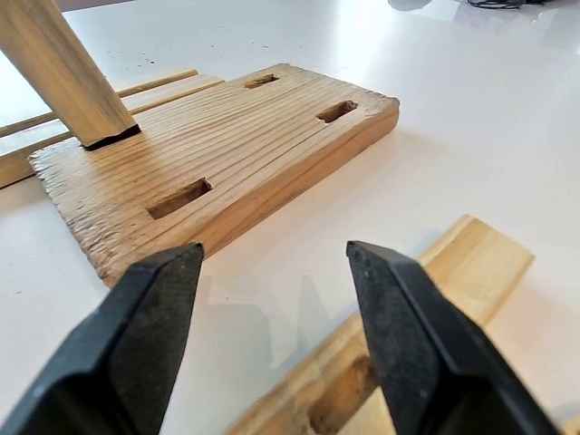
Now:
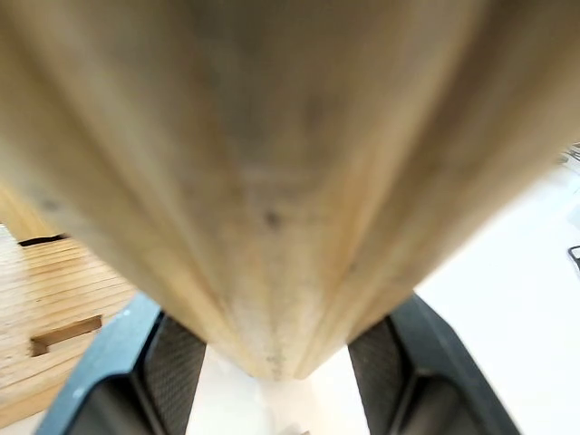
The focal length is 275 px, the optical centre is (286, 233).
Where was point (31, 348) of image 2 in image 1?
[149, 214]
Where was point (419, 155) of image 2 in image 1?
out of view
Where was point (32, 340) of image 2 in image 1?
[147, 209]
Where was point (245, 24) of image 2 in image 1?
out of view
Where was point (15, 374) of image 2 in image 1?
[147, 235]
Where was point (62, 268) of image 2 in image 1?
[142, 156]
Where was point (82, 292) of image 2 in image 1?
[175, 166]
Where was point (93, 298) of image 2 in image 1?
[189, 168]
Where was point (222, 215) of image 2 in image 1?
out of view
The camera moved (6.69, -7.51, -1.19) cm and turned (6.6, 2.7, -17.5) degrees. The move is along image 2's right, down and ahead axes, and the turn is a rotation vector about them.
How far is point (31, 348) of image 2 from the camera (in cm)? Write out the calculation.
In image 1: (149, 214)
Lens distortion: small
Without the rotation = (149, 214) rotated by (-6.6, -2.7, 17.5) degrees = (142, 202)
Shift in y = 202 − 348 = -146 px
Pixels from centre = 202 − 233 = -31 px
Depth = (focal length × move down − pixels from centre × move ahead) / shift = (275 × (-7.51) − (-31) × (-1.19)) / (-146) = (-2065.25 − 36.89) / (-146) = -2102.14 / (-146) = 14.4 cm
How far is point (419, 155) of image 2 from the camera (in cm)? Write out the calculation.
In image 1: out of view, so can't triangulate
Estimated depth ≈ 3.8 cm
